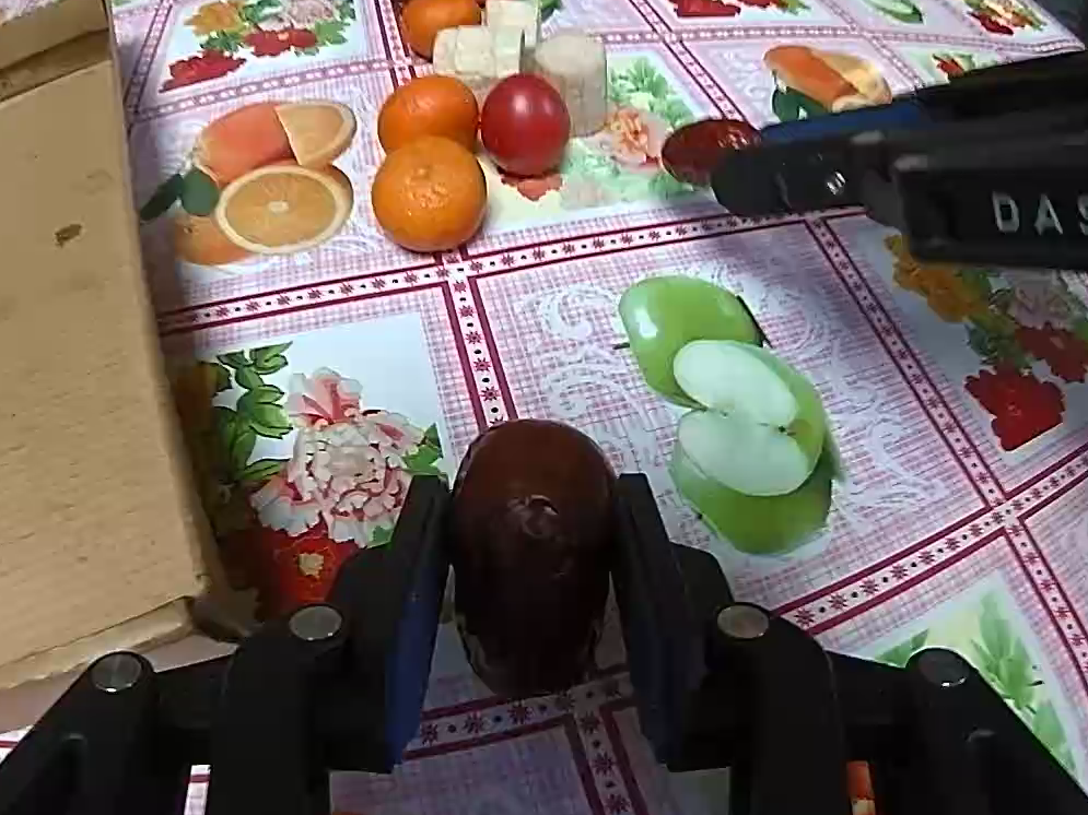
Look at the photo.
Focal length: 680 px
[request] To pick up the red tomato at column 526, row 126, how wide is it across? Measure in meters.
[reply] about 0.028 m
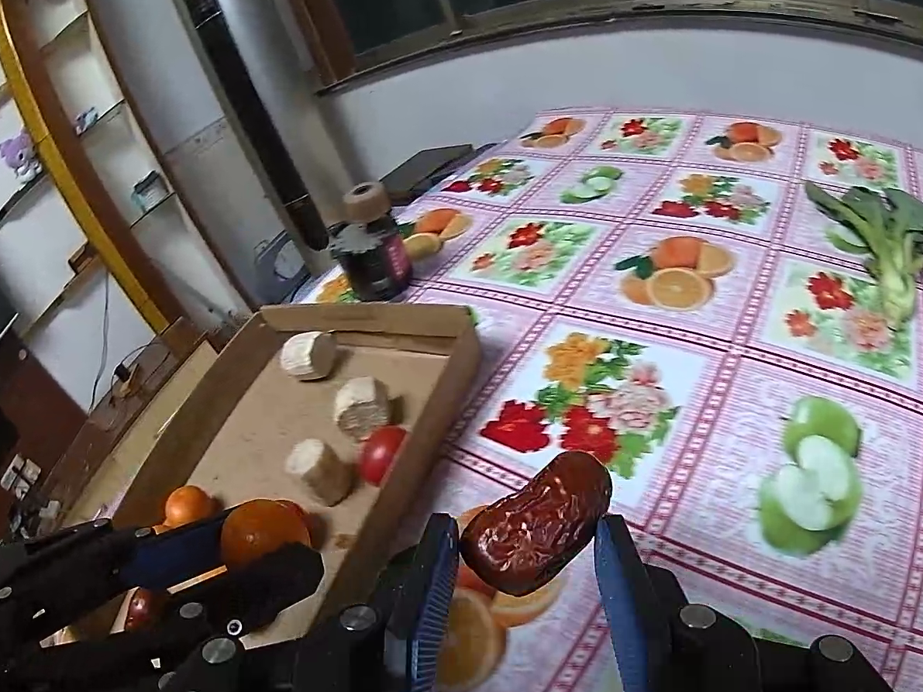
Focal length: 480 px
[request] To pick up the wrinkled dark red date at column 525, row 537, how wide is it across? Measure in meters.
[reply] about 0.022 m
